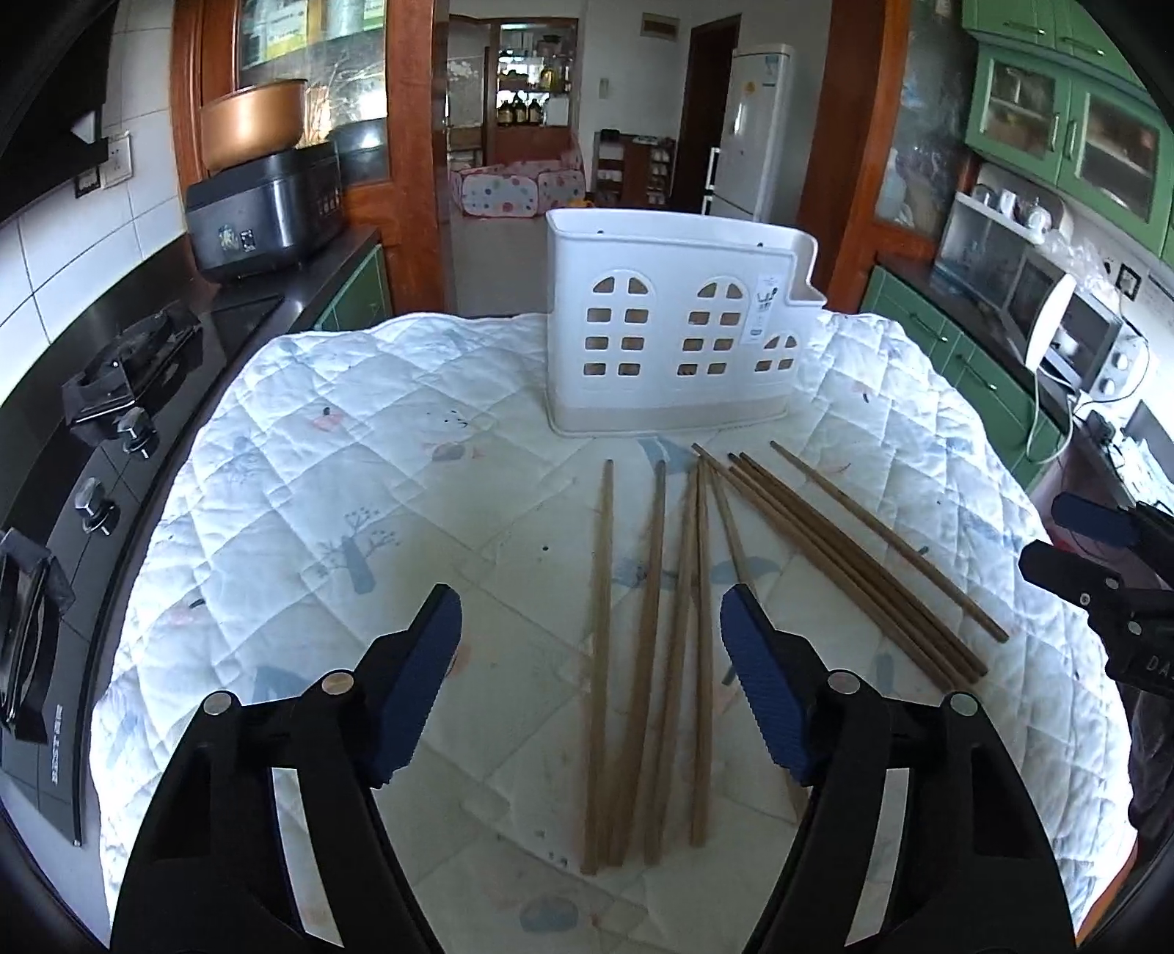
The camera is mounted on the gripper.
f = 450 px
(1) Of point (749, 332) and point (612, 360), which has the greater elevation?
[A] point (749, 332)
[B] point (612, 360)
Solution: A
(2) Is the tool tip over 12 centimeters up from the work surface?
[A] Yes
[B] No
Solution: B
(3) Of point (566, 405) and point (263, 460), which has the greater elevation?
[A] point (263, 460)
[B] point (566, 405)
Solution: B
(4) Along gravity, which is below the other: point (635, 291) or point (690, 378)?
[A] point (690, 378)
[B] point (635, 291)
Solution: A
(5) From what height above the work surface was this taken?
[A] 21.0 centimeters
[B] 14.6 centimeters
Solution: A
